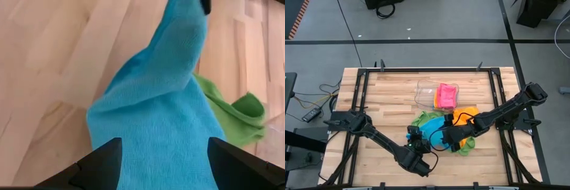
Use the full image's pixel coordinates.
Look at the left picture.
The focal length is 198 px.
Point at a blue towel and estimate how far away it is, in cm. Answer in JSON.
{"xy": [157, 122], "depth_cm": 20.5}
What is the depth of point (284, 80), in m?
0.372
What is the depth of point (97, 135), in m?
0.193
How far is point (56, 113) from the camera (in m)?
0.228
